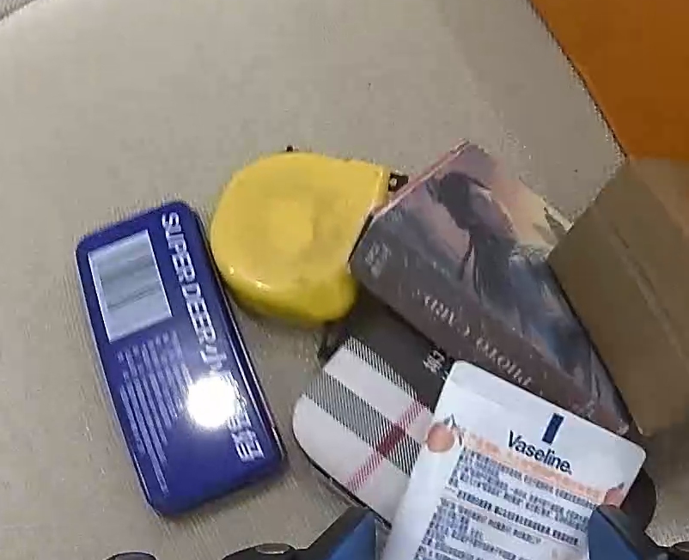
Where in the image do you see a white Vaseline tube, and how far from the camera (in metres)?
[503,526], 0.128 metres

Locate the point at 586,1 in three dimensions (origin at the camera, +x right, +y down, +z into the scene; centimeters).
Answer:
(8.6, -11.0, 21.7)

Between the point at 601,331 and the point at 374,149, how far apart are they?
0.337ft

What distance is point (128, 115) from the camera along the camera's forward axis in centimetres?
23.4

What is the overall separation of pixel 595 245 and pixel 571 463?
63 millimetres

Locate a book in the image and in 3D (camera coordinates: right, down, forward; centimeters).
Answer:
(495, 276), at (4.1, -0.1, 17.1)

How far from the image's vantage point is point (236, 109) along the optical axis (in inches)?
9.16

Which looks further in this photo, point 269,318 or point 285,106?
point 285,106

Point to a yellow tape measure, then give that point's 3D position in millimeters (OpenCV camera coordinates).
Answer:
[289, 246], at (-16, -10, 187)

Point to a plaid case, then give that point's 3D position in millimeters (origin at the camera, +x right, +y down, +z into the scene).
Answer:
(366,422), at (6, 39, 172)

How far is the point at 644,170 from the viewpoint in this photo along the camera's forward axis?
14.8cm

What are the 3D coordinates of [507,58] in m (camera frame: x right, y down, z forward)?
(0.062, -0.091, 0.244)

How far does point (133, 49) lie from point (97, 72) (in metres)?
0.02

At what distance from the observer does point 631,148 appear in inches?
8.55

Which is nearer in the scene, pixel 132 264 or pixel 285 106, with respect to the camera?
pixel 132 264

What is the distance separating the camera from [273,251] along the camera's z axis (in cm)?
18.6

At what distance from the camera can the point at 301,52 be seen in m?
0.25

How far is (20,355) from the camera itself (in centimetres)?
19.3

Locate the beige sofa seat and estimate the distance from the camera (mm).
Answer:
(5, 137), 234 mm

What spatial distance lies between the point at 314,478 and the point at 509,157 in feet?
0.42

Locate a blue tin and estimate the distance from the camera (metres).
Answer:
(177, 353), 0.176 metres

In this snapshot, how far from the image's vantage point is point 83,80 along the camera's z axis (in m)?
0.24

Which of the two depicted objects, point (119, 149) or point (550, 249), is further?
point (119, 149)
